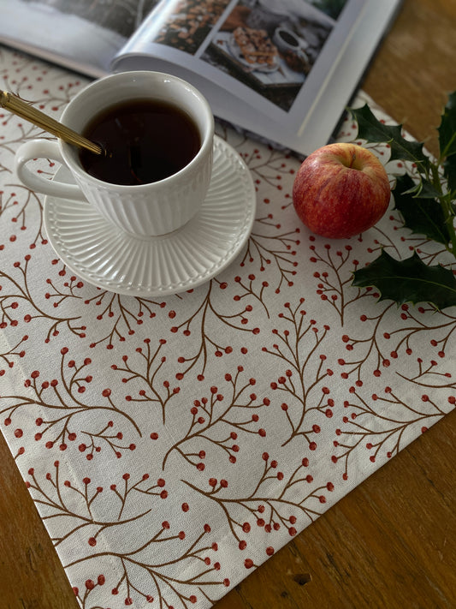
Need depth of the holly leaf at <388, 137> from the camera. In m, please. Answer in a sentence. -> Measured from the camera, the holly leaf at <388, 137> is 0.498 m away.
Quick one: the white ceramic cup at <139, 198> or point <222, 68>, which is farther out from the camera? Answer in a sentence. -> Between point <222, 68> and the white ceramic cup at <139, 198>, the greater distance from the camera belongs to point <222, 68>.
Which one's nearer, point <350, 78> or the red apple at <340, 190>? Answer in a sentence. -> From the camera's viewpoint, the closer of point <350, 78> and the red apple at <340, 190> is the red apple at <340, 190>.
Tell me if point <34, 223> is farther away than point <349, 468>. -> yes
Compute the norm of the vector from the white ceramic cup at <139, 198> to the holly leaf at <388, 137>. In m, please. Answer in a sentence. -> The straight-line distance between the white ceramic cup at <139, 198> and the holly leaf at <388, 137> is 0.190 m.
